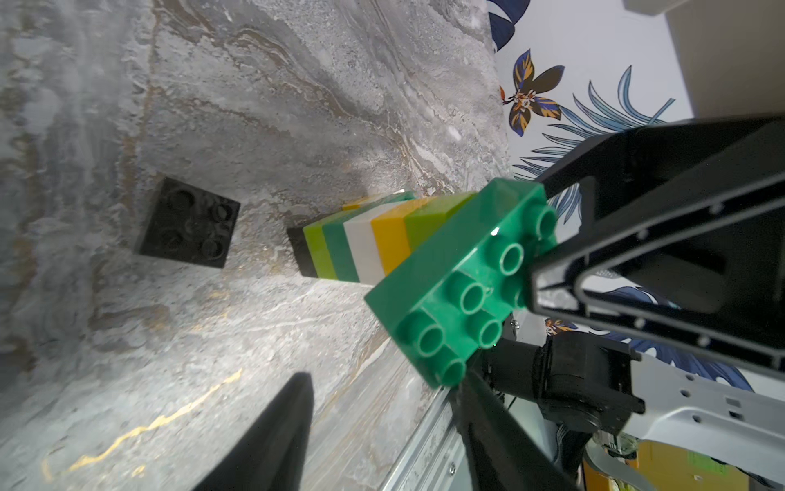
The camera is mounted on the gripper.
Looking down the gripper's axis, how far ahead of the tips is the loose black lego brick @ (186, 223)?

0.046 meters

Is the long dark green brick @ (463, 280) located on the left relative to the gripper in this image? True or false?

False

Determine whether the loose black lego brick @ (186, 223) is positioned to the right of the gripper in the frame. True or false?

False

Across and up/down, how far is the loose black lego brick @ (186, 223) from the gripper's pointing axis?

0.087 meters to the left; 0.038 meters up

